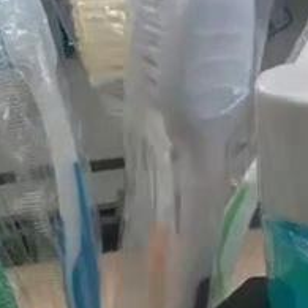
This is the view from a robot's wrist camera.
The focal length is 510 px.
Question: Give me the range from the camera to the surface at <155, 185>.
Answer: 126 millimetres.

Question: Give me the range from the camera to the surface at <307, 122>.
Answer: 66 millimetres.

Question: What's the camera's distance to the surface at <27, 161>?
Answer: 128 millimetres.

